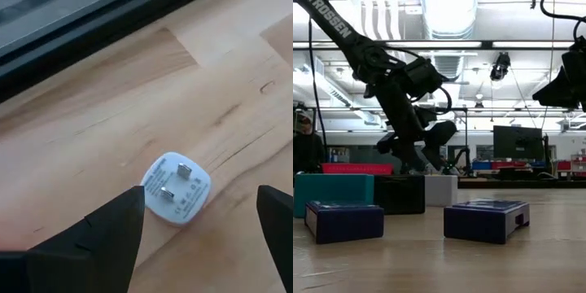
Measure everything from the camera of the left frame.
Euclidean distance to the small white plug block at x=176, y=189 from fingertips = 1.5 centimeters
